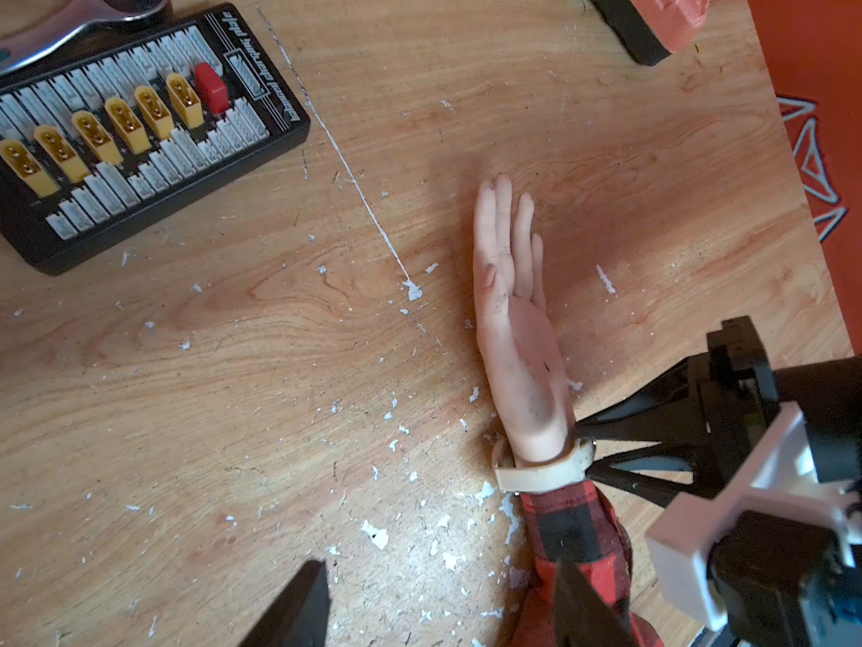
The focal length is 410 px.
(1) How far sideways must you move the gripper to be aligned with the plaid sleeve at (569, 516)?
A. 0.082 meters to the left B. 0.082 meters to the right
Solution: B
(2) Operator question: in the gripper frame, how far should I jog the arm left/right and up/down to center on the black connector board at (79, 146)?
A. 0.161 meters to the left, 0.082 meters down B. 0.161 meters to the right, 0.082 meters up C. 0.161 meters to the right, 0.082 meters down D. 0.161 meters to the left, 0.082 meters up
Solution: D
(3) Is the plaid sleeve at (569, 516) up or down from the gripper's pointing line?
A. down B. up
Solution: A
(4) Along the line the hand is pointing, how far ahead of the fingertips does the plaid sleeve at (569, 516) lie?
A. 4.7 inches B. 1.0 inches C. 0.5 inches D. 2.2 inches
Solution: A
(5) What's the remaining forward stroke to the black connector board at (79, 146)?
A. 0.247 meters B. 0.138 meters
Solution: B
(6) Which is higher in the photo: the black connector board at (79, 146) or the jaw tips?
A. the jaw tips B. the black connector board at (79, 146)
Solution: B
